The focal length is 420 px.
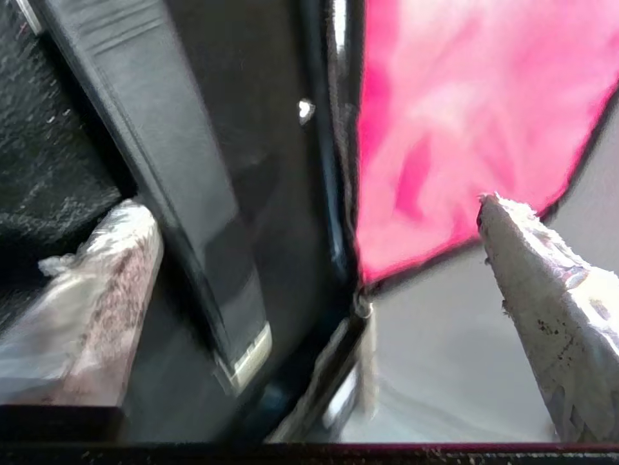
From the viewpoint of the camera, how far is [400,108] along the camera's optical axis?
0.767ft

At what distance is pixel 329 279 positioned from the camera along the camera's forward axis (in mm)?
249

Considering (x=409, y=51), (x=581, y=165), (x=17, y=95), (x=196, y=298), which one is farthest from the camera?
(x=581, y=165)

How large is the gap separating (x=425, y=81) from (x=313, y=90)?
0.265 feet

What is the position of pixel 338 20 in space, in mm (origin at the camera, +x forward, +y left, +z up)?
(186, -12, 95)

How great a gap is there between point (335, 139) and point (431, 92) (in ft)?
0.23

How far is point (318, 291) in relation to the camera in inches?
9.46

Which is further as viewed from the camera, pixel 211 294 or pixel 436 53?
pixel 436 53

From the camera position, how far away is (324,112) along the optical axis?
0.19 meters

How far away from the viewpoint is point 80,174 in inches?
4.55

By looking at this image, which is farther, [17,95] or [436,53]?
[436,53]

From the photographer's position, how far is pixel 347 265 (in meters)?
0.26

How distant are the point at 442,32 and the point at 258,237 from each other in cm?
14.6

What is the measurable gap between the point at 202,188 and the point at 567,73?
24.9 cm

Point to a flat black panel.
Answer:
(176, 193)

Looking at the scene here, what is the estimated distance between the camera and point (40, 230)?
0.11m

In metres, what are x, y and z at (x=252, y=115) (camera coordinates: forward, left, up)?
(0.155, 0.022, 0.044)

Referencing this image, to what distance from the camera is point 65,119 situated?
107mm
